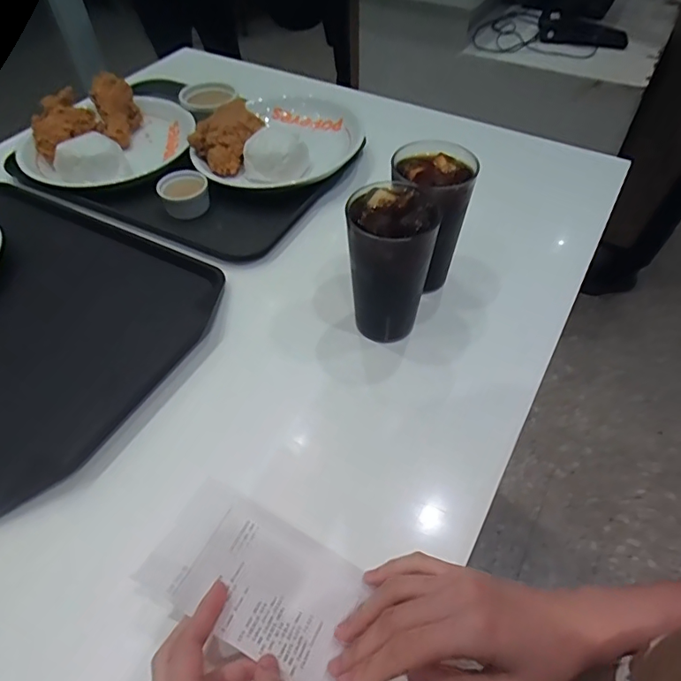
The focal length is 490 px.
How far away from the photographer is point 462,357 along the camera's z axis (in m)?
0.466

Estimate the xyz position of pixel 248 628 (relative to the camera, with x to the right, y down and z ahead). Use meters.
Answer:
(-0.056, 0.176, 0.299)

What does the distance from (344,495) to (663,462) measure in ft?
4.895

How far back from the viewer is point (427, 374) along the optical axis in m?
0.453

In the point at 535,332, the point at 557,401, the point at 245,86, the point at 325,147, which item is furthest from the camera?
the point at 557,401

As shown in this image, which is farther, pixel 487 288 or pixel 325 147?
pixel 325 147

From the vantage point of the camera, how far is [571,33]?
1286mm

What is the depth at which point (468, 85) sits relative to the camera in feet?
4.427

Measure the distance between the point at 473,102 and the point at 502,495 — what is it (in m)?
1.129

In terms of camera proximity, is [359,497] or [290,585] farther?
[359,497]

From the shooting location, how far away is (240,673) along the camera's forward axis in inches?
11.33

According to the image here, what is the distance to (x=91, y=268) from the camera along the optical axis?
54.3 cm

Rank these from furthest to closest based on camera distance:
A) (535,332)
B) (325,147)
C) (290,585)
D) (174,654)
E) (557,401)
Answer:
(557,401), (325,147), (535,332), (290,585), (174,654)

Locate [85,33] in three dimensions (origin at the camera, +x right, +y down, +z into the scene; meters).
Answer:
(-0.977, -1.177, 1.938)

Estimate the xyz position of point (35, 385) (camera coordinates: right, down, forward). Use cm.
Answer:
(-28.2, 4.2, 46.2)

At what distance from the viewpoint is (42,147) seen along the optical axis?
613 mm

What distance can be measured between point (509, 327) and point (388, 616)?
303 millimetres

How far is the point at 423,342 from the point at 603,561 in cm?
119.1

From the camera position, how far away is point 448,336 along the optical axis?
480 mm

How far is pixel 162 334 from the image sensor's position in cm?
48.9

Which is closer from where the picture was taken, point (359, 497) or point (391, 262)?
point (391, 262)

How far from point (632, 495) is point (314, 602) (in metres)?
1.398
